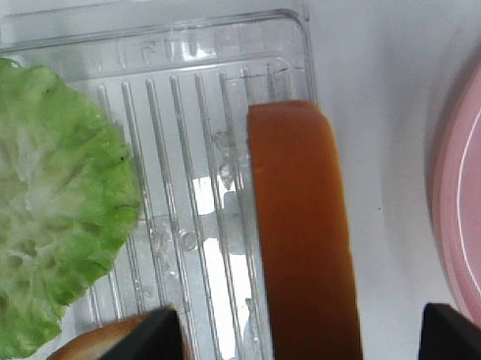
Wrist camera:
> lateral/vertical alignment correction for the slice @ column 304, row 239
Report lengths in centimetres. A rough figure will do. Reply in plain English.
The move is 0 centimeters to the right and 3 centimeters up.
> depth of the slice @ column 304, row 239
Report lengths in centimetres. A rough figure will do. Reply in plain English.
Roughly 9 centimeters.
